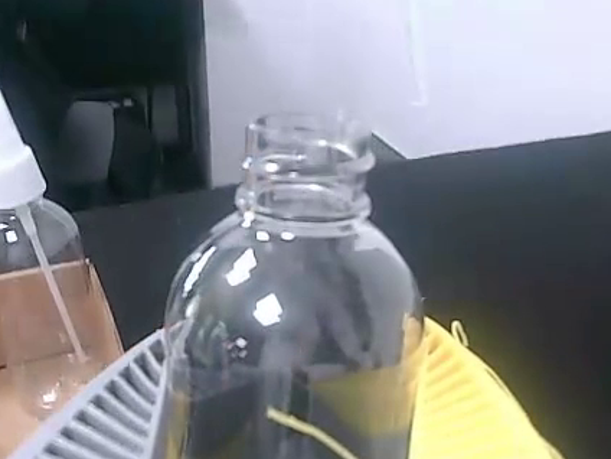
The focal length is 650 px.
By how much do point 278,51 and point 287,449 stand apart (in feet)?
4.592

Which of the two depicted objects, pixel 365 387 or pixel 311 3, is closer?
pixel 365 387

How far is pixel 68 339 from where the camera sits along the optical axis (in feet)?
0.943

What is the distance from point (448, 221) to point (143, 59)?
3.490ft

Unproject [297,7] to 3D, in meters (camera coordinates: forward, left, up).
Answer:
(1.332, 0.016, 0.445)

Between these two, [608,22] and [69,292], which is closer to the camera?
[69,292]

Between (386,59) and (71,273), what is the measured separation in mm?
977

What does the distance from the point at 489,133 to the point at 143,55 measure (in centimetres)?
75.8

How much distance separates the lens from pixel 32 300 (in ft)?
0.867

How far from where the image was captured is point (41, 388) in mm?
296

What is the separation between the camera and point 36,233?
253 mm

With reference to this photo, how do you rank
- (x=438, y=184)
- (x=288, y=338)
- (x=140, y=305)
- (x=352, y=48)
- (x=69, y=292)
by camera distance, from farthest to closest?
(x=352, y=48) → (x=438, y=184) → (x=140, y=305) → (x=69, y=292) → (x=288, y=338)

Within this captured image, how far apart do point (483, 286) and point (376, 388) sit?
32.9cm

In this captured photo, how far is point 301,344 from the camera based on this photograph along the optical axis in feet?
0.317

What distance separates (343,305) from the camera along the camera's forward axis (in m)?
0.099

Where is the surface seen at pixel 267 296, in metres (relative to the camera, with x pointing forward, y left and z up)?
(0.098, 0.006, -0.010)

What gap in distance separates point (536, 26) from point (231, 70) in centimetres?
75.4

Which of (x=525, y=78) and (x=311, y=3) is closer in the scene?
(x=525, y=78)

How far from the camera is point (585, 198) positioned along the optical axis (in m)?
0.531

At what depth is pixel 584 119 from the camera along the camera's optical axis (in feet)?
2.889

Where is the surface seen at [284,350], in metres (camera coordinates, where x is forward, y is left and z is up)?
(0.096, 0.003, -0.018)

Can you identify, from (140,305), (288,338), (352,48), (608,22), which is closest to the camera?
(288,338)

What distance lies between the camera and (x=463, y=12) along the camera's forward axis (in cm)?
99.3
